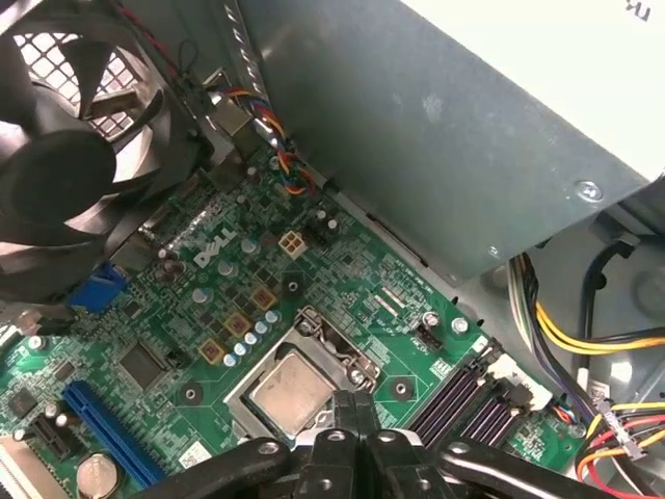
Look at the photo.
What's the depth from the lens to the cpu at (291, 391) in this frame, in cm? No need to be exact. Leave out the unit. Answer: 20
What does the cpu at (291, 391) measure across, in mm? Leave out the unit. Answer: 32
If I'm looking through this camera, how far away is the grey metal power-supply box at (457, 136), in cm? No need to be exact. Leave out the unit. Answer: 11
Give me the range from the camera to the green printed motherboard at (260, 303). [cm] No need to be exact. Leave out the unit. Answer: 21
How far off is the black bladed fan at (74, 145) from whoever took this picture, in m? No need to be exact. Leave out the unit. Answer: 0.12
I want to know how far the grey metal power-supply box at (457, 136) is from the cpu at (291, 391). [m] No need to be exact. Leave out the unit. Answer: 0.14
